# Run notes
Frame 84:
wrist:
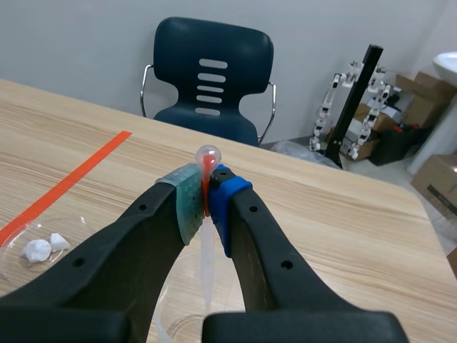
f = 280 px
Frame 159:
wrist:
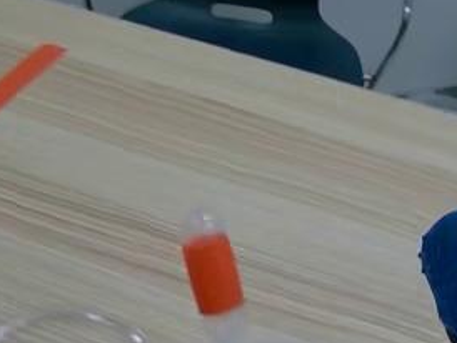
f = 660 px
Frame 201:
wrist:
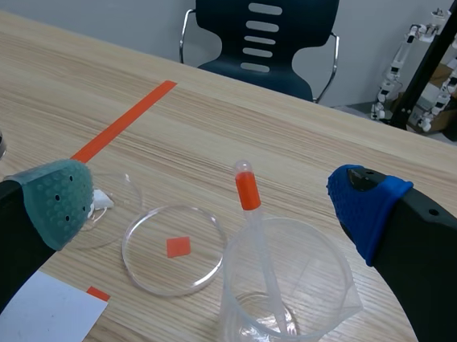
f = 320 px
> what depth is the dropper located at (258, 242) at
roughly 21.3 cm
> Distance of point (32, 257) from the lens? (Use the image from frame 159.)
roughly 33.4 cm
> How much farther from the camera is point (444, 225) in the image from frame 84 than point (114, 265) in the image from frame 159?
145.0 cm
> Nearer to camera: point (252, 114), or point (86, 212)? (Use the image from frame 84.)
point (86, 212)
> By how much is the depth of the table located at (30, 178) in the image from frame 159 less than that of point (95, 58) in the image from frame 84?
72.6 cm
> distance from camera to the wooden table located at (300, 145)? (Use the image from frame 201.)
roughly 42.1 cm
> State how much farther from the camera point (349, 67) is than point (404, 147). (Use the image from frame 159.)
roughly 71.1 cm
